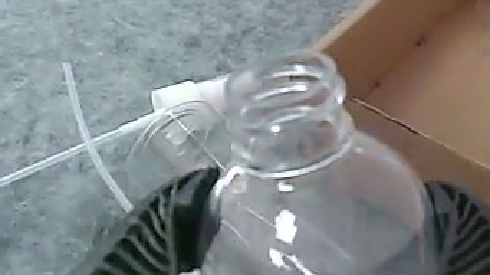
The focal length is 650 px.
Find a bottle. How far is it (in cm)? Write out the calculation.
Position in the image: (318, 236)
Edge pixels: (203, 228), (431, 228)
Size in pixels = 431 − 203 = 228 px
Real size ≈ 4.0 cm
Distance = focal length × real size ÷ size in pixels = 650 × 4.0 ÷ 228 = 11.4 cm
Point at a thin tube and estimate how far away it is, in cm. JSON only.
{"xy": [119, 195], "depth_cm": 25.9}
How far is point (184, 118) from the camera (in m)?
0.267
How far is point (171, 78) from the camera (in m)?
0.308
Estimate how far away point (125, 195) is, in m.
0.260
